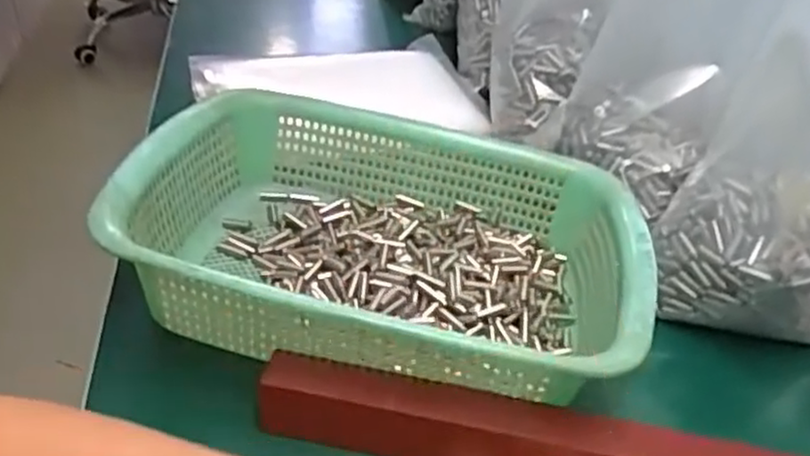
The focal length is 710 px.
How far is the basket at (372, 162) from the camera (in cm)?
43.8
